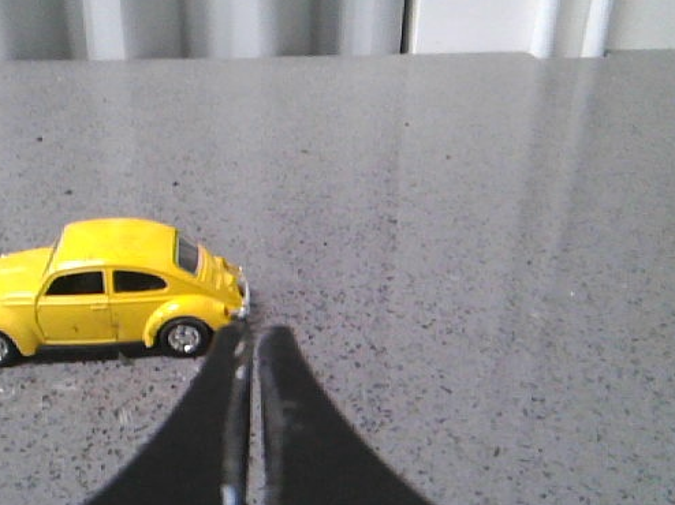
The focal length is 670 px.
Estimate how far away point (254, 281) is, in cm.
29.4
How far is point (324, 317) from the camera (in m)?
0.27
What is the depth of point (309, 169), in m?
0.41
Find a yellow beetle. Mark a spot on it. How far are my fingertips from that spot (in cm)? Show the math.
Where the fingertips would meet: at (259, 370), depth ≈ 11.7 cm
Yellow beetle: at (118, 279), depth ≈ 23.9 cm
Ahead = object depth - fingertip depth = 23.9 - 11.7 = 12.2 cm
Right of the fingertips ≈ -5.0 cm
Down from the fingertips ≈ 0.1 cm
Total distance = √(ahead² + right² + down²) = √(12.2² + (-5.0)² + 0.1²) = 13.2 cm
